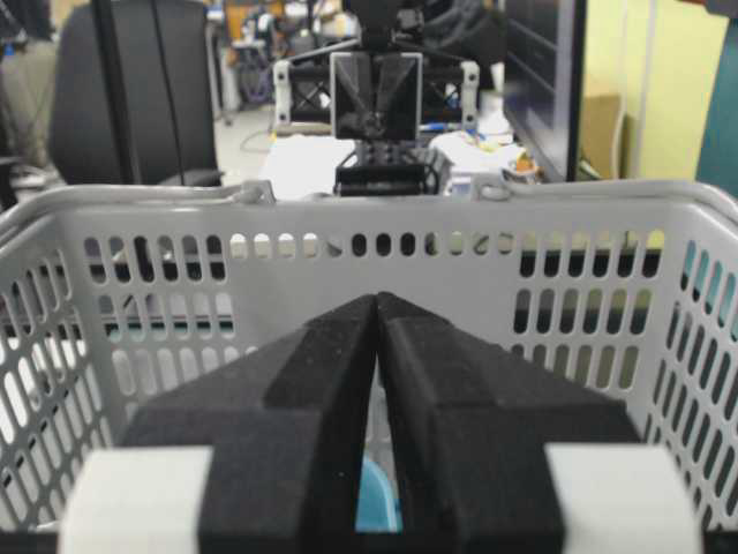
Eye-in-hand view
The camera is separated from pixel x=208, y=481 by 7.8 centimetres.
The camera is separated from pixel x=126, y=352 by 50.6 centimetres.
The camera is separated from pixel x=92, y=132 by 176.5 centimetres.
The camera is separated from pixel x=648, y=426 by 51.3 centimetres.
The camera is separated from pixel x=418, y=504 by 10.5 centimetres.
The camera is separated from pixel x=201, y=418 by 8.3 centimetres.
